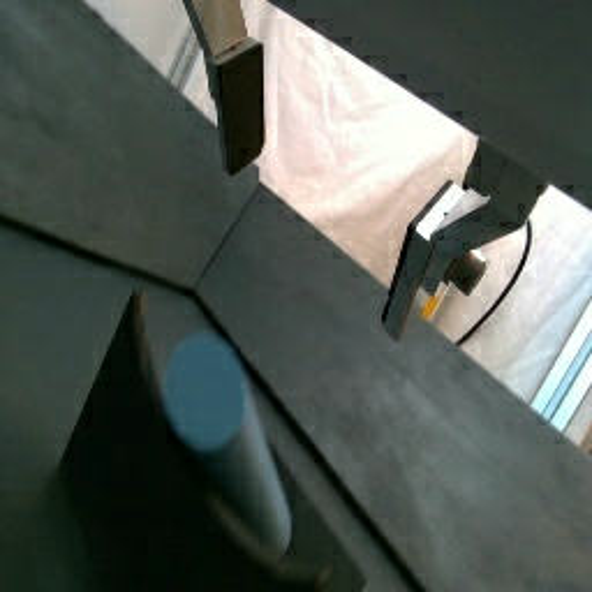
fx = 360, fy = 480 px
Compare the spot at (135, 285) with the spot at (290, 179): which one is closer to the camera?
spot at (135, 285)
Compare the spot at (357, 359) with the spot at (75, 243): which one is closer to the camera?
spot at (75, 243)
Compare the spot at (209, 28) with the spot at (304, 311): which one is closer to the camera?
spot at (209, 28)
What's the distance to the spot at (181, 280) from the camera position? I need it in cm.
45.2
Please give distance of the spot at (181, 280) from the spot at (357, 359). I need it in cm.
22.6
Find the distance between the spot at (135, 285) and the spot at (304, 311). I need it in cm.
19.4
what is distance between the spot at (75, 243) and the spot at (209, 28)
I need it in cm.
28.4
